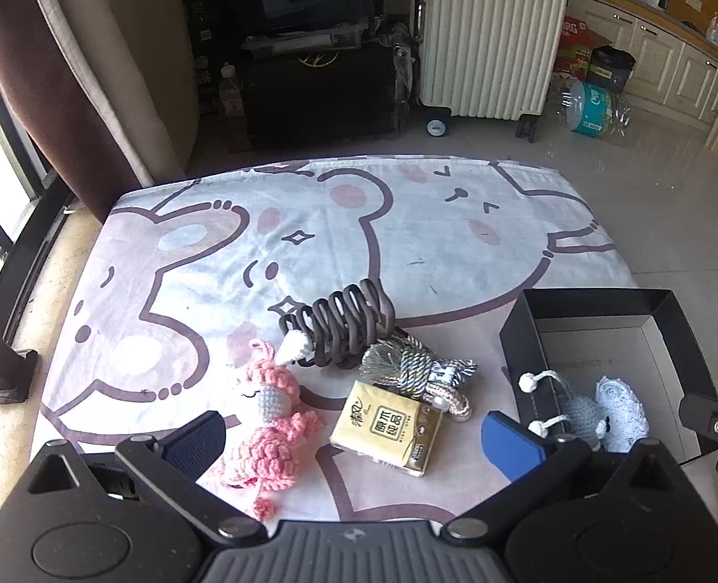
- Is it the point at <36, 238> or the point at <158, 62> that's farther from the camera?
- the point at <158, 62>
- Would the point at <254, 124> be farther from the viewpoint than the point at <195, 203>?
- Yes.
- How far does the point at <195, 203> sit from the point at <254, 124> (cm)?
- Close to 39.9 centimetres.
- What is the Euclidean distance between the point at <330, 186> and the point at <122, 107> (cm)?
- The distance is about 30.9 centimetres.
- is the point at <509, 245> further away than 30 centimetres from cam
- Yes.
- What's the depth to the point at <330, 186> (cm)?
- Looks like 49.7 centimetres.
